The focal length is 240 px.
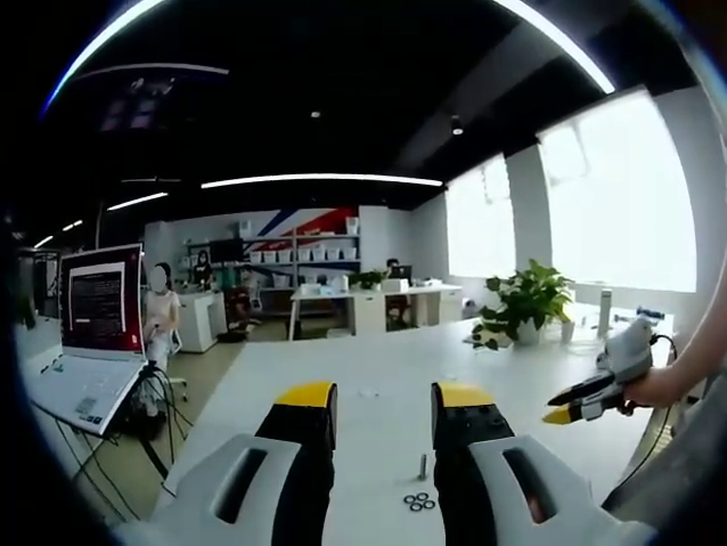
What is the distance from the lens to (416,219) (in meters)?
5.299

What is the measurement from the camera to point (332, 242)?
470.4 cm

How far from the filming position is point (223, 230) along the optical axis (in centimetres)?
427.7

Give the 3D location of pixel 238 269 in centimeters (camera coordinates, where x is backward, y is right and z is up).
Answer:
(-421.8, -241.9, 7.3)

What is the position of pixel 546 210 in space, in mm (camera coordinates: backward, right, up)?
(-2167, 2140, 758)

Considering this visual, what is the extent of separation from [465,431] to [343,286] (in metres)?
3.386

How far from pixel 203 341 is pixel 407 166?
4.448 meters

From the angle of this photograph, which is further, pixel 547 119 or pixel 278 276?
pixel 278 276

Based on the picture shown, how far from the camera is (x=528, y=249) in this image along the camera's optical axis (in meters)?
2.490

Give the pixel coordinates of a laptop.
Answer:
(96, 341)

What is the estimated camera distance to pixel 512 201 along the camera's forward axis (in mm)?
2705

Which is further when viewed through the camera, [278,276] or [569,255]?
[278,276]

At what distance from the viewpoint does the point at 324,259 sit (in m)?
4.664

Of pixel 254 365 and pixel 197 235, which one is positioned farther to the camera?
pixel 197 235

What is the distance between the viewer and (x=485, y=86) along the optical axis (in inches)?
71.94

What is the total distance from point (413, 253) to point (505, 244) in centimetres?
251.6

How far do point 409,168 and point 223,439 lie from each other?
4.523 m

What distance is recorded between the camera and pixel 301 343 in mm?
1089
